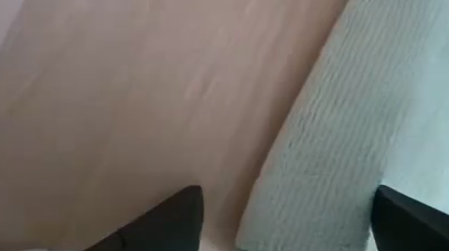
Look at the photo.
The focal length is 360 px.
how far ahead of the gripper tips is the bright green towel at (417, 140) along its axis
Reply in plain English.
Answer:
The fingertips would draw level with the bright green towel at (417, 140) after a forward move of 0.059m.
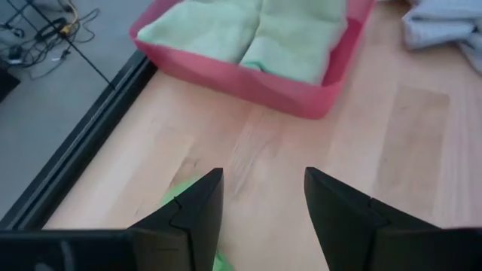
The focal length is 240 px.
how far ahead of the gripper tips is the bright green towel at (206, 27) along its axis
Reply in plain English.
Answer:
The fingertips would draw level with the bright green towel at (206, 27) after a forward move of 0.246m.
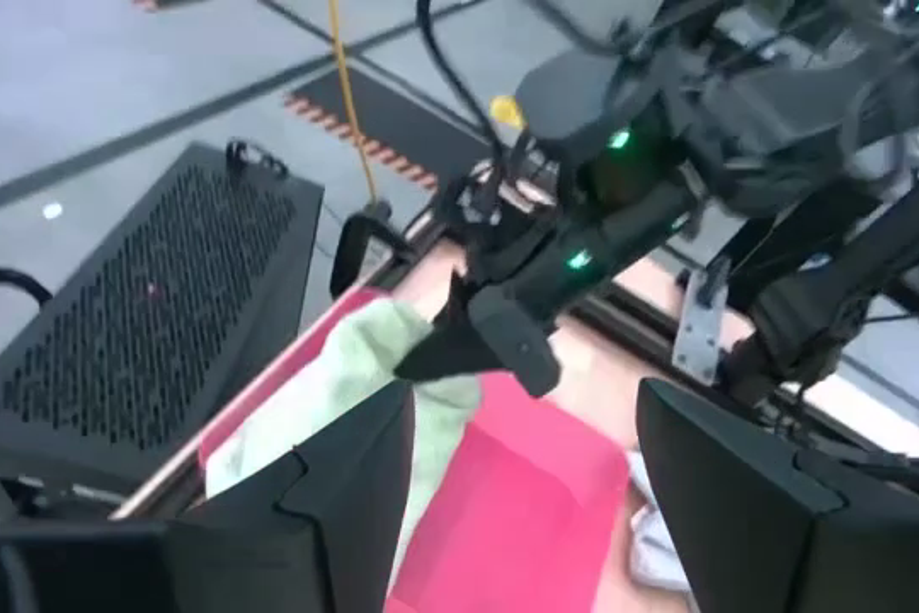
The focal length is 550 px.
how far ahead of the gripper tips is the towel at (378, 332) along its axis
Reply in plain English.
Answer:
The fingertips would draw level with the towel at (378, 332) after a forward move of 0.227m.
